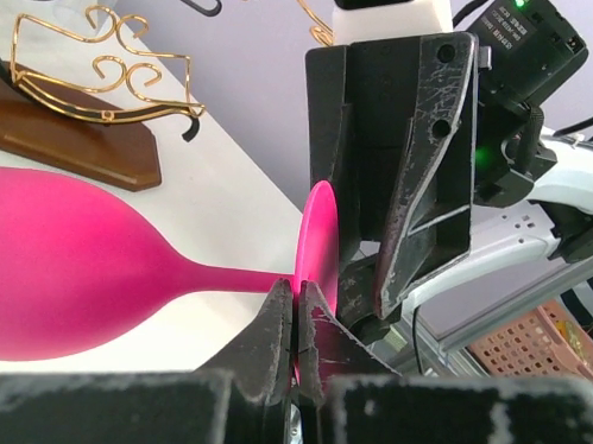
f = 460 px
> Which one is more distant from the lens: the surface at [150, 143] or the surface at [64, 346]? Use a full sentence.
Of the two, the surface at [150, 143] and the surface at [64, 346], the farther is the surface at [150, 143].
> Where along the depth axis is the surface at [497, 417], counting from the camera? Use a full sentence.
The camera depth at the surface at [497, 417] is 3.1 centimetres.
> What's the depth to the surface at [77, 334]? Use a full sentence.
The surface at [77, 334] has a depth from the camera of 15.9 centimetres.
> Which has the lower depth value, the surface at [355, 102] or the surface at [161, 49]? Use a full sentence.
Between the surface at [161, 49] and the surface at [355, 102], the nearer to the camera turns out to be the surface at [355, 102].
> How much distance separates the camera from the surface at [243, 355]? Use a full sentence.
As far as I can tell, the surface at [243, 355] is 8.6 centimetres from the camera.
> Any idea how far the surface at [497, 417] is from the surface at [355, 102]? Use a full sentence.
The surface at [355, 102] lies at a distance from the surface at [497, 417] of about 20.1 centimetres.
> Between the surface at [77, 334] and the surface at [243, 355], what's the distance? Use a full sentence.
Taking depth into account, the surface at [77, 334] and the surface at [243, 355] are 9.8 centimetres apart.
